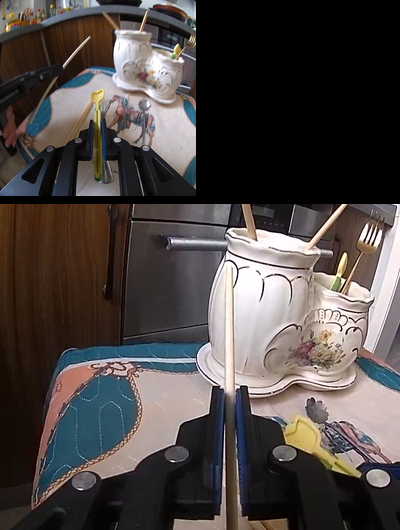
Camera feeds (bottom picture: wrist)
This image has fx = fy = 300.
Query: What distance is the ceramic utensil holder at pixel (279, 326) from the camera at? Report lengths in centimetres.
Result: Approximately 23 cm.
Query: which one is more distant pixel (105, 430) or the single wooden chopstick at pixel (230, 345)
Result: Pixel (105, 430) is farther.
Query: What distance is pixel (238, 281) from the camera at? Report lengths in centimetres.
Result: Depth: 23 cm.
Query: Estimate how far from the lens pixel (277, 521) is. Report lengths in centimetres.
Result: About 18 cm from the camera.
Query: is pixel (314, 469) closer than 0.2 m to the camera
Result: Yes.
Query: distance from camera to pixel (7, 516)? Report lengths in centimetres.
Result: Looks like 54 cm.
